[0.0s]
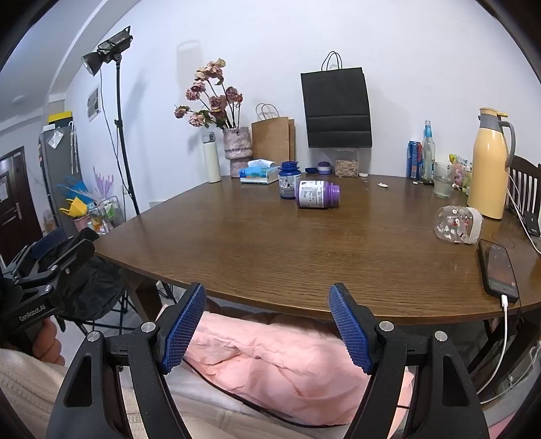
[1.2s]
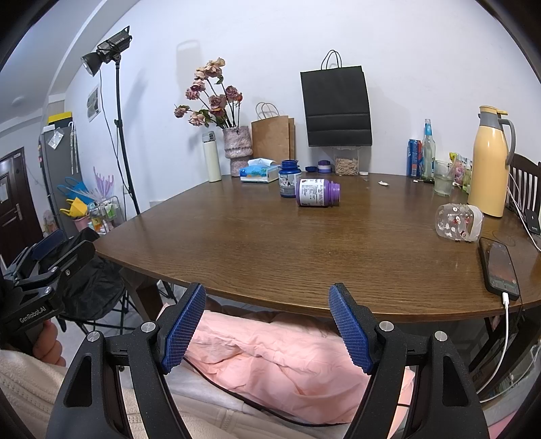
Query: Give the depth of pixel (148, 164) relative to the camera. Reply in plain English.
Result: Looks like 128.6 centimeters.
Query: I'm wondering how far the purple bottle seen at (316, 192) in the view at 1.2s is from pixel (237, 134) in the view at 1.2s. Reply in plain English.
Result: That's roughly 58.3 centimeters.
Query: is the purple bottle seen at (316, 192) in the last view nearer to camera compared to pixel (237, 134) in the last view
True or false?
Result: True.
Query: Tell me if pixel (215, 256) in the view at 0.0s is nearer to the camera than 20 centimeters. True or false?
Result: False.
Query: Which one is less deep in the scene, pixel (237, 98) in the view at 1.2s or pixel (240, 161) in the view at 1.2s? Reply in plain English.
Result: Pixel (237, 98) in the view at 1.2s, it seems.
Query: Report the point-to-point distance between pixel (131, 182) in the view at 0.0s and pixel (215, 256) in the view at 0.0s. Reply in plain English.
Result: About 95.3 centimeters, straight-line.
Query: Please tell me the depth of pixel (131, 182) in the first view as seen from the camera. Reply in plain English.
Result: About 94.2 centimeters.
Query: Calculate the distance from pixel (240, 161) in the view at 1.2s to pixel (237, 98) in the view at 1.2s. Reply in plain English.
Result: Approximately 30.2 centimeters.
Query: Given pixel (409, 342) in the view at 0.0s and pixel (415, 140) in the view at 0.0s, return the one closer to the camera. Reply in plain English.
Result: Pixel (409, 342) in the view at 0.0s, by the look of it.
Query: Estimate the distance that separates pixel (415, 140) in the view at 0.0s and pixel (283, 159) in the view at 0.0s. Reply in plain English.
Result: Best guess: 60.5 centimeters.
